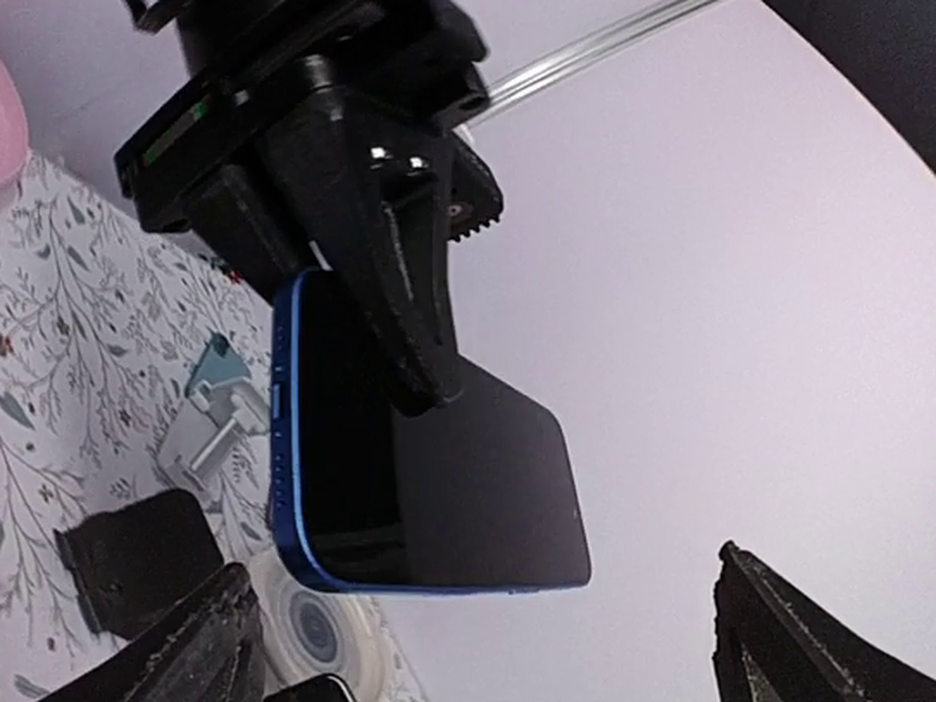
Query: Which way is the blue phone from the fingertips, left or right, and how far, in m? Answer in JSON. Use signs: + is right.
Result: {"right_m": -0.009}
Query: Camera distance of the blue phone, in m? Answer in JSON.
Result: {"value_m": 0.135}
